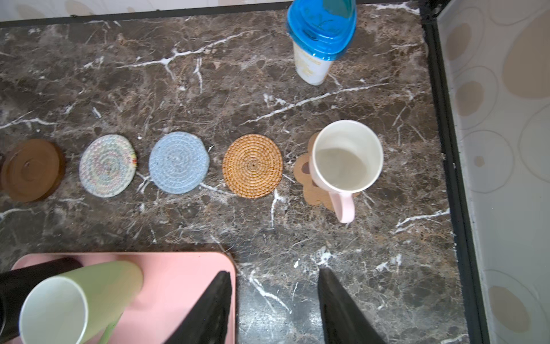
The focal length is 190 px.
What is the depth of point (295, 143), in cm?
34.4
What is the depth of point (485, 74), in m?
0.327
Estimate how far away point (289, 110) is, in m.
0.354
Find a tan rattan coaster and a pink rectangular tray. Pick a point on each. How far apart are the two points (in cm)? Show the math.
Tan rattan coaster: at (253, 159), depth ≈ 33.9 cm
Pink rectangular tray: at (178, 274), depth ≈ 31.7 cm
Offset across the image ≈ 21.4 cm
Depth offset = 33.9 − 31.7 = 2.2 cm
Straight-line distance = √(offset across the image² + depth offset²) = √(21.4² + 2.2²) = 21.5 cm
